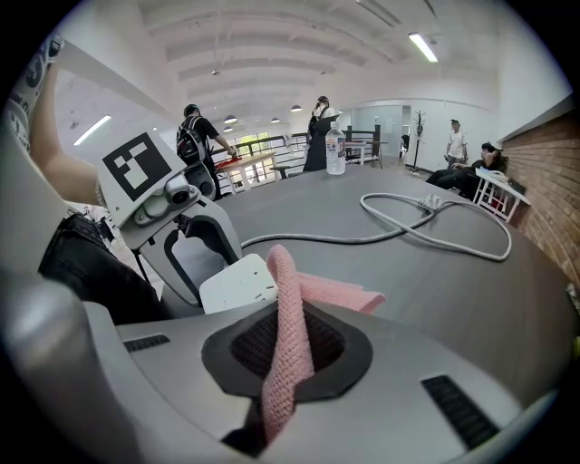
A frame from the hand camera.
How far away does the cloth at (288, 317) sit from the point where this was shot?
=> I'd say 7.6 cm.
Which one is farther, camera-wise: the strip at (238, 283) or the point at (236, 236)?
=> The point at (236, 236), by depth.
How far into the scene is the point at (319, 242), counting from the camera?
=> Estimated at 21.6 cm.
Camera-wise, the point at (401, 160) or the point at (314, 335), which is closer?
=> That would be the point at (314, 335).
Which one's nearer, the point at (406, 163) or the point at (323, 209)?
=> The point at (323, 209), it seems.
